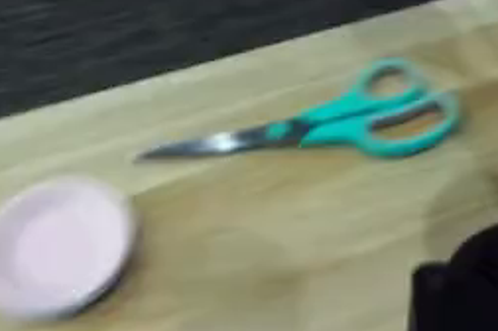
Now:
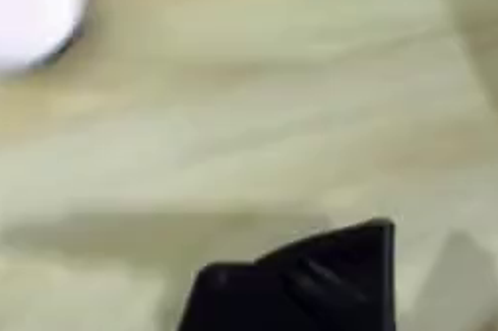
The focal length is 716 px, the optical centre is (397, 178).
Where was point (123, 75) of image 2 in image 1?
[173, 300]
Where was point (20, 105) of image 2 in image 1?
out of view
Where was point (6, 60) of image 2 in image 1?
[62, 302]
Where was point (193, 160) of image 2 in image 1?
out of view
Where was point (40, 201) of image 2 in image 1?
out of view
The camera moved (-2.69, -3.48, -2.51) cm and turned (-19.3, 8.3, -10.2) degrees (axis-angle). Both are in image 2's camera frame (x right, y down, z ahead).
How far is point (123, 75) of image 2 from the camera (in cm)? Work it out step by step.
In image 1: (173, 300)
Lens distortion: small
With the camera's turn undone = (173, 300) rotated by (19.3, -8.3, 10.2) degrees = (52, 3)
Shift in y = 3 - 75 = -72 px
Pixels from centre = 3 - 178 = -175 px
Depth = (focal length * move down - pixels from centre * move ahead) / shift = (716 * (-3.48) - (-175) * (-2.51)) / (-72) = (-2491.68 - 439.25) / (-72) = -2930.93 / (-72) = 40.7 cm
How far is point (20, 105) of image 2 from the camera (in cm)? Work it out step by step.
In image 1: out of view, so can't triangulate
Depth by eye ~ 38.3 cm
